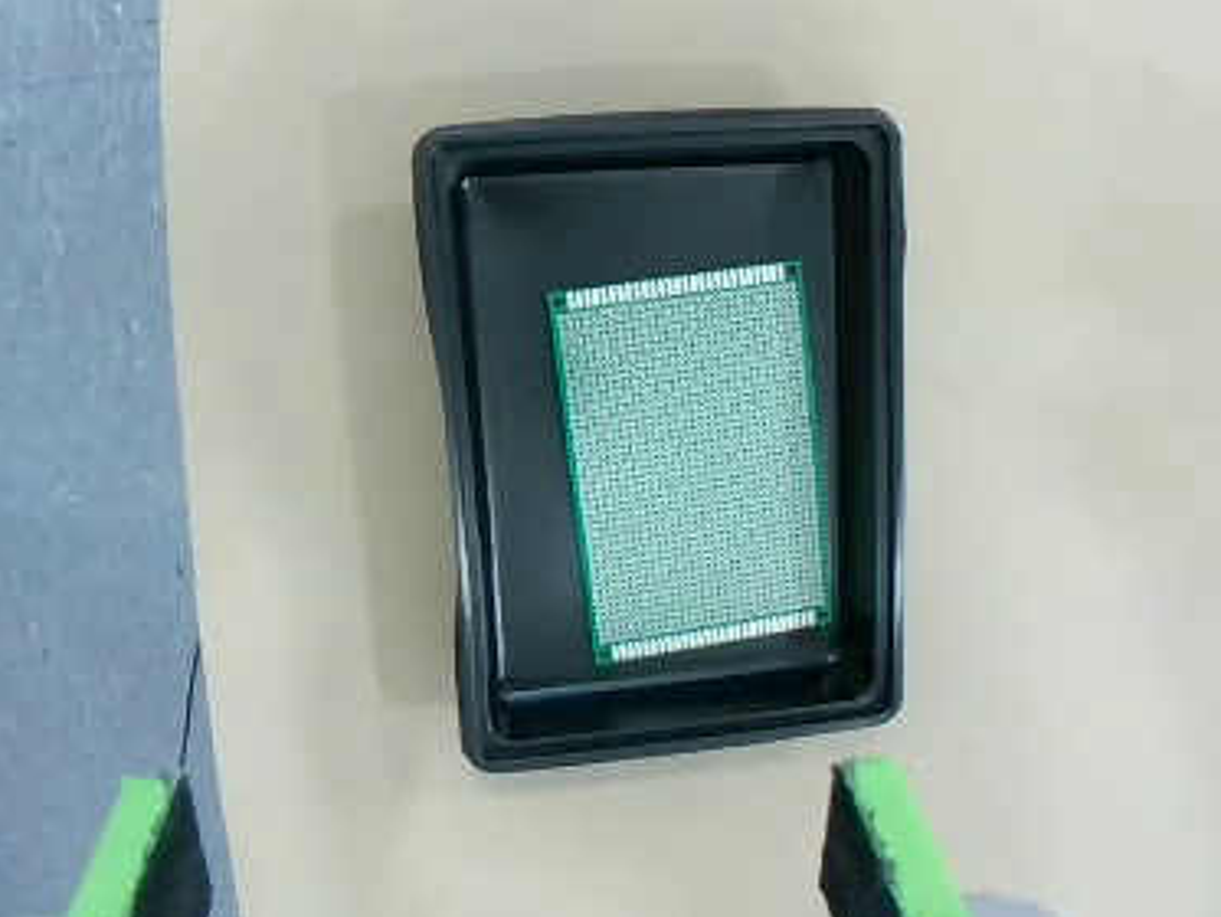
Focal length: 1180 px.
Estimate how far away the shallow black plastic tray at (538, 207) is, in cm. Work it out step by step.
True size ≈ 18.8 cm
Edges: (654, 116), (691, 747)
Apparent size = √((691 − 654)² + (747 − 116)²) = 632 px
Distance from the camera = focal length × true size / apparent size = 1180 × 18.8 / 632 = 35.1 cm
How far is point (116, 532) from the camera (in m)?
1.224
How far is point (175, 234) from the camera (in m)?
0.336
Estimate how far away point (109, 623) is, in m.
1.241
